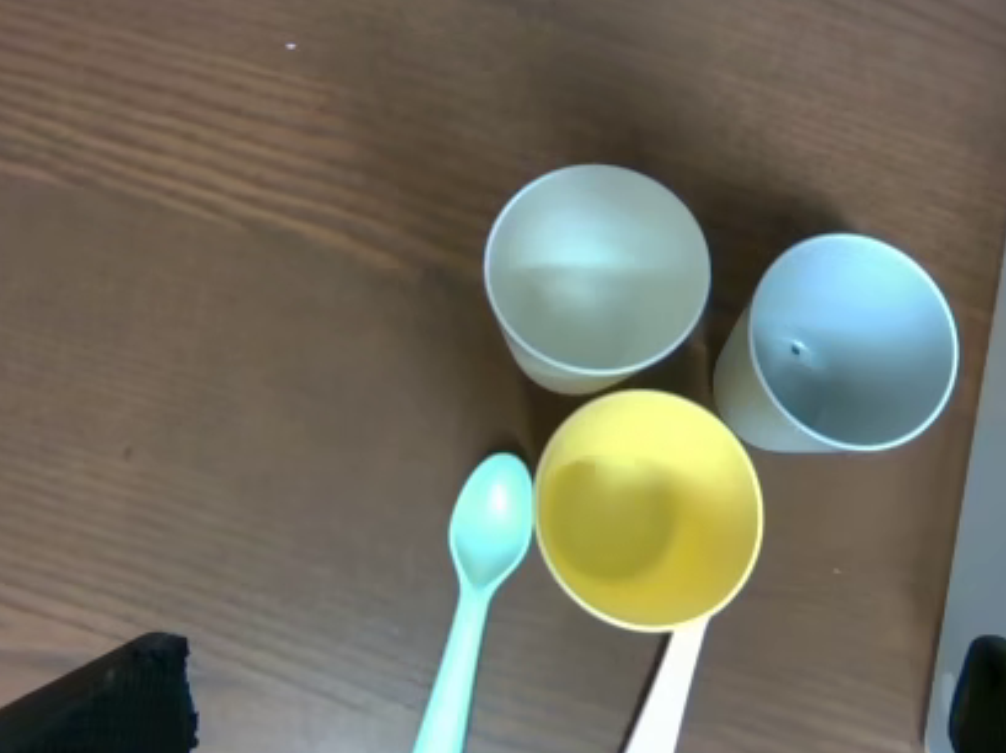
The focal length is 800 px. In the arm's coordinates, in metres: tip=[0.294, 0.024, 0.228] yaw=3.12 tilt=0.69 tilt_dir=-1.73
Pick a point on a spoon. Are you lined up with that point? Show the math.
Spoon: pixel (493, 515)
Where the gripper would land if lowered straight down: (492, 612)
Error right in the picture: about -0.002 m
Error up in the picture: about 0.039 m
Picture right, in the arm's axes = (cos(yaw), sin(yaw)) = (cos(3.12), sin(3.12)) = (-1.000, 0.022)
Picture up, in the arm's axes = (-sin(yaw), cos(yaw)) = (-0.022, -1.000)
Move = error right * picture right + error up * picture up = -0.002 * (-1.000, 0.022) + 0.039 * (-0.022, -1.000) = (0.001, -0.039) m
Goal = tip + move = (0.294, 0.024) + (0.001, -0.039) = (0.295, -0.015) m
Distance to move = sqrt(0.001^2 + (-0.039)^2) = 0.039 m
Lined up (within 0.02 m)? 0.039 >= 0.02, so no
